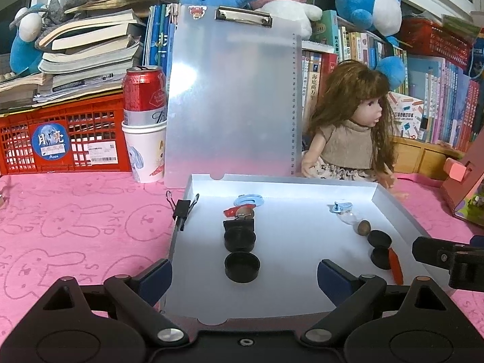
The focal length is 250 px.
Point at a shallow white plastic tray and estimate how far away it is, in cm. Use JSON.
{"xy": [388, 204], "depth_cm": 34.7}
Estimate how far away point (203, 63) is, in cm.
36.2
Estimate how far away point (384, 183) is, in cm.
39.3
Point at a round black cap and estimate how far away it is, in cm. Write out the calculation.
Position in the image: (242, 267)
Endpoints: (224, 267), (260, 267)
Span in pixels = 260 - 224 = 36 px
Physical span: about 3.3 cm
Depth = focal length * physical span / span in pixels = 250 * 3.3 / 36 = 22.9 cm
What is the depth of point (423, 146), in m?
0.49
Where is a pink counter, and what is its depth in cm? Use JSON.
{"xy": [62, 225], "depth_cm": 27.2}
